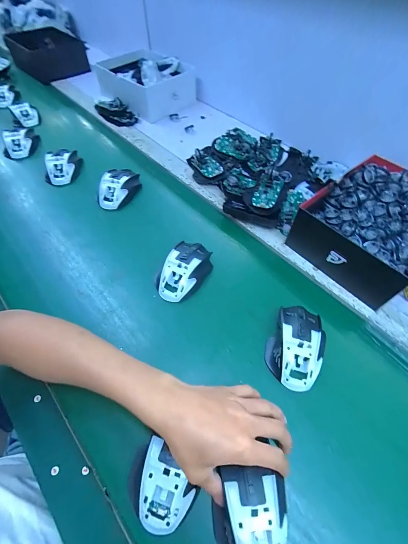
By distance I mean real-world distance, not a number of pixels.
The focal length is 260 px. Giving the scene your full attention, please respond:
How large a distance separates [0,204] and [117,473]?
0.559m

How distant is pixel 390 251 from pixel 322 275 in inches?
4.60

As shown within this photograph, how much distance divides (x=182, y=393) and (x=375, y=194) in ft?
1.592

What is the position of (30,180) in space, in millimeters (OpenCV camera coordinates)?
(-400, -211, 590)

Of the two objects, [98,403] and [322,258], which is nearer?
[98,403]

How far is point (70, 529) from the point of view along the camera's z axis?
0.877 feet

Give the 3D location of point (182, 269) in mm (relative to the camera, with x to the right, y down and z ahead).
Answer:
(-35, -3, 406)

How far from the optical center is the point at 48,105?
2.648 feet

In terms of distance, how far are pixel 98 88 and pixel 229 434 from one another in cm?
93.8

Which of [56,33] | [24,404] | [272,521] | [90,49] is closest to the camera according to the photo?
[272,521]

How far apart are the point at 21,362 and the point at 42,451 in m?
0.114

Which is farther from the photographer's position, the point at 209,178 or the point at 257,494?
the point at 209,178

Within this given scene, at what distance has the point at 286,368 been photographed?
337 millimetres

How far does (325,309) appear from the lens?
0.418m

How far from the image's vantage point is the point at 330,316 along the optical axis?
413 mm

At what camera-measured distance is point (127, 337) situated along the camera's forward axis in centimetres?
38.0

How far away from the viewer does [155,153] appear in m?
0.636

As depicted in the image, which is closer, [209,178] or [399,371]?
[399,371]

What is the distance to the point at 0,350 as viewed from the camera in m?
0.279

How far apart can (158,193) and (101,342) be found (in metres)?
0.366

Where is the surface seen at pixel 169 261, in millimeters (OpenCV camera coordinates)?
(-56, -17, 412)

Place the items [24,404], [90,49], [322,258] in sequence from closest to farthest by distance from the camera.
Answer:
1. [24,404]
2. [322,258]
3. [90,49]

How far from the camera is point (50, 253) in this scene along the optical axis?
47.1 centimetres
